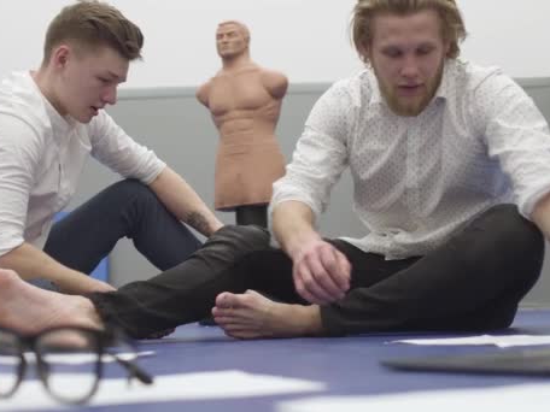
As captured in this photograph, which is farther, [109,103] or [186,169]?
[186,169]

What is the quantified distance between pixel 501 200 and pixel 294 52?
2239mm

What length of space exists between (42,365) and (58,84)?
118 cm

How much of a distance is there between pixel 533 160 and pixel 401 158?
0.27m

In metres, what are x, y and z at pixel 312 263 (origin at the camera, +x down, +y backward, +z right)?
(0.07, -1.23, 0.05)

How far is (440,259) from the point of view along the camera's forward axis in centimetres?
142

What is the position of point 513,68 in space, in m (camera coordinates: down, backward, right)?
(-0.52, -3.75, 0.89)

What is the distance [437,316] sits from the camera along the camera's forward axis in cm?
149

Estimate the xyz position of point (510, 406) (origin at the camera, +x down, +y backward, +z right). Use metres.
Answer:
(0.12, -0.57, 0.14)

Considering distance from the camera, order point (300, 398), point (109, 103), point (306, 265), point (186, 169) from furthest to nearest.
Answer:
point (186, 169) > point (109, 103) > point (306, 265) > point (300, 398)

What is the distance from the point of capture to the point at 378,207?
64.9 inches

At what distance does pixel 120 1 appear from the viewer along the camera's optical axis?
150 inches

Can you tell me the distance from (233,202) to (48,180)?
3.77 feet

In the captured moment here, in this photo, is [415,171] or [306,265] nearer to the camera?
[306,265]

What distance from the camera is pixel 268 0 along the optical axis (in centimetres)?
382

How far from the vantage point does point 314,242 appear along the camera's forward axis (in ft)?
4.23

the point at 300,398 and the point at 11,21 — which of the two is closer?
the point at 300,398

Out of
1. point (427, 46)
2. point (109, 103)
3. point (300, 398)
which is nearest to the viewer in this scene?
point (300, 398)

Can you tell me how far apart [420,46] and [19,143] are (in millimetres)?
650

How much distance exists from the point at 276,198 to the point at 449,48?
14.4 inches

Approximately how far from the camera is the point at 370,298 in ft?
4.84

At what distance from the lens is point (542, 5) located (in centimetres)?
382

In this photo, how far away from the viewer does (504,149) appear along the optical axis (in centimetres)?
145
